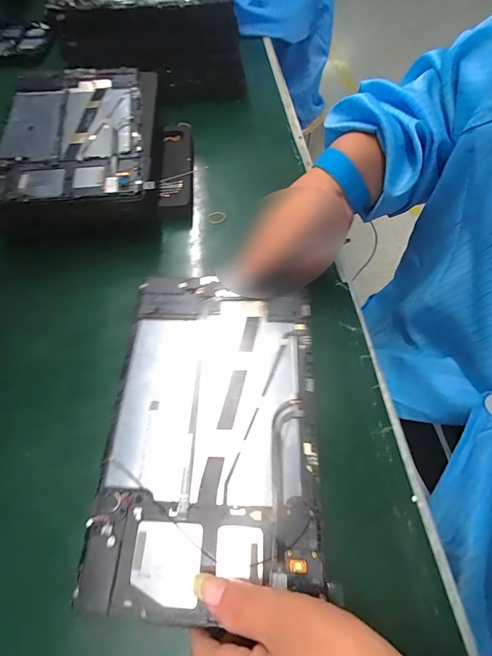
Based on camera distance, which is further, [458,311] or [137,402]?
[137,402]

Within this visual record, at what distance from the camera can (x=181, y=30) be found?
1.462 feet

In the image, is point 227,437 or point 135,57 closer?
point 227,437

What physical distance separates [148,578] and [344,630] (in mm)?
115

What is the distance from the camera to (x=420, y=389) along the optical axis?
283mm

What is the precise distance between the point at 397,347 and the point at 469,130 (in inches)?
7.26

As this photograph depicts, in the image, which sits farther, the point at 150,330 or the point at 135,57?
the point at 135,57

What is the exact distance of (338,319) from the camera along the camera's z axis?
0.34m

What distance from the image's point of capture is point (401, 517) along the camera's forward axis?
26.2 cm

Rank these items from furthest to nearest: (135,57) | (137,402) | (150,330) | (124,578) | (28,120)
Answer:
(135,57), (28,120), (150,330), (137,402), (124,578)

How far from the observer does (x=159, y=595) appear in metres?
0.22

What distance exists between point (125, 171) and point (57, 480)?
11.05 inches

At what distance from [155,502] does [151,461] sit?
2.6cm

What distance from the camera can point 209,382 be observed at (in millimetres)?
273

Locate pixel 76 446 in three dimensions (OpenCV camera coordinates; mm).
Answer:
(-135, 94, 280)

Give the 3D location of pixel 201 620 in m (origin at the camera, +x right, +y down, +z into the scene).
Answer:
(-0.026, 0.167, 0.211)

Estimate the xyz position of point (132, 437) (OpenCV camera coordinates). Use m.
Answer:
(-0.083, 0.079, 0.257)

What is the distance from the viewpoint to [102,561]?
0.22 metres

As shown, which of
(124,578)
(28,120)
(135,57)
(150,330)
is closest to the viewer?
(124,578)

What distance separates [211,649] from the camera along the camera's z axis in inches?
7.57

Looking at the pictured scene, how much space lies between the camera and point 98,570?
22.2 centimetres

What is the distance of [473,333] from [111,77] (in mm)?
482
